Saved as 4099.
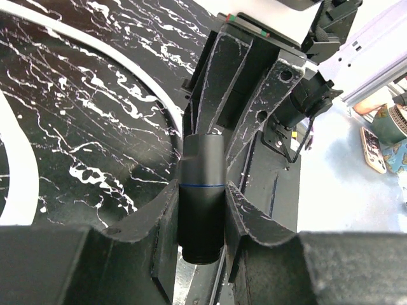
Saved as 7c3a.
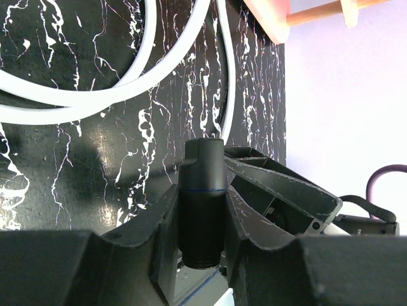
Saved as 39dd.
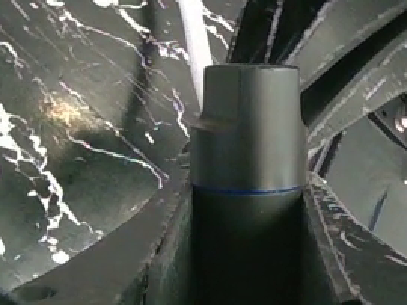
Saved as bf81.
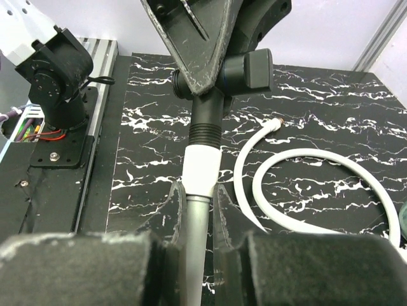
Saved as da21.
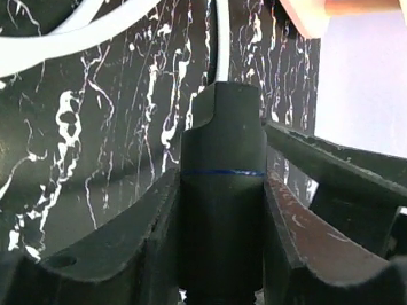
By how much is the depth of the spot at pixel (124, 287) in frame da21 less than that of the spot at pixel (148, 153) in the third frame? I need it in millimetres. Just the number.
334
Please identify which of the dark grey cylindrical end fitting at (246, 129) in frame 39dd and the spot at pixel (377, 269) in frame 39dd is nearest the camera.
spot at pixel (377, 269) in frame 39dd
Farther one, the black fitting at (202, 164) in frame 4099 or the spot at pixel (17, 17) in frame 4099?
spot at pixel (17, 17) in frame 4099
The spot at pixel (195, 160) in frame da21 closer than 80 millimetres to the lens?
no
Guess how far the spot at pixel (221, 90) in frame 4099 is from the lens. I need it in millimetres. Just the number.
174
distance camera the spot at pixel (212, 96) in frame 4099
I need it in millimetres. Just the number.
177
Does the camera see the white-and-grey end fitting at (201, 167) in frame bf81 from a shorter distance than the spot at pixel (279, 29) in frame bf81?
yes
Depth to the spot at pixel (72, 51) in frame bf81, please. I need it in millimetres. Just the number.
343
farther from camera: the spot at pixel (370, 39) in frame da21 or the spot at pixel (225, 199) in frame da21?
spot at pixel (370, 39) in frame da21
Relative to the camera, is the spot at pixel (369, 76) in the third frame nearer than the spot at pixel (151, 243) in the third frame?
no
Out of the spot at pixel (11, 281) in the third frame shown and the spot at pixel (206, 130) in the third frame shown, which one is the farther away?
spot at pixel (11, 281) in the third frame shown
